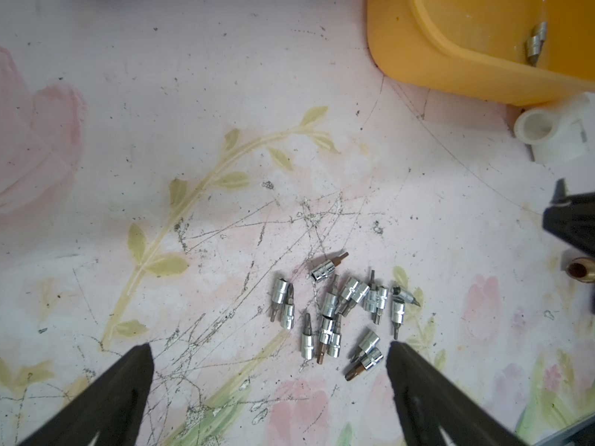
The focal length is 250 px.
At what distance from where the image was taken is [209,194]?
0.19m

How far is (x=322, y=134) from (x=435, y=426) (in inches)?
7.48

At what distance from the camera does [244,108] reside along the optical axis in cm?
19.6

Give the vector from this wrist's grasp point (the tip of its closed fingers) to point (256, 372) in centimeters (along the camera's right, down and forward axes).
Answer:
(-2.4, 6.7, 11.1)

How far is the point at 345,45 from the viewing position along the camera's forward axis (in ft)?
0.74

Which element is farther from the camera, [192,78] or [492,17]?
[492,17]

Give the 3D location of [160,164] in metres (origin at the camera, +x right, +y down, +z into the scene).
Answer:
(-0.102, -0.041, 0.175)

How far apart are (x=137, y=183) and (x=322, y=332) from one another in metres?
0.18

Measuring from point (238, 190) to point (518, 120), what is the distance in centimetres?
29.9

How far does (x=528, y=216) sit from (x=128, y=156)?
1.329ft

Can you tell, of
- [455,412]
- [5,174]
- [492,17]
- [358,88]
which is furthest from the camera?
[492,17]

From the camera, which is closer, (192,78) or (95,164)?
(95,164)

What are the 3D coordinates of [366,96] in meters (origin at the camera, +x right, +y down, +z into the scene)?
(0.061, -0.108, 0.234)

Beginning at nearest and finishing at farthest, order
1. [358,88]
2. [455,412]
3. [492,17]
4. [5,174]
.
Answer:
[455,412] < [5,174] < [358,88] < [492,17]

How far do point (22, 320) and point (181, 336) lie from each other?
102mm

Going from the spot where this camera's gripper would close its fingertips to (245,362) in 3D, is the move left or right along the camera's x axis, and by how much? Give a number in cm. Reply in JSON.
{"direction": "left", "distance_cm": 3.2}

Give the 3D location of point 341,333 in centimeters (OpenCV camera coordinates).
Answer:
(3.8, 9.3, 23.4)

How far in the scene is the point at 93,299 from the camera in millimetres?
162

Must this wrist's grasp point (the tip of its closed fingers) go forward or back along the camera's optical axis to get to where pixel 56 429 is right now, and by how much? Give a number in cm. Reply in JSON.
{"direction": "back", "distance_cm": 4.2}

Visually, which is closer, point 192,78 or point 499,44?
point 192,78

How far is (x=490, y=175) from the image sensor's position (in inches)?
11.41

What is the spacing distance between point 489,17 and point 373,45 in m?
0.15

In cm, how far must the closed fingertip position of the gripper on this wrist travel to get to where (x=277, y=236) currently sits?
12.0

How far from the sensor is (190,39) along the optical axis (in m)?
0.18

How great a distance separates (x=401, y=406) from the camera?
0.307 feet

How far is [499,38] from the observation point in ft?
0.93

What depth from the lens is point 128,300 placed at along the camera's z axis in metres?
0.17
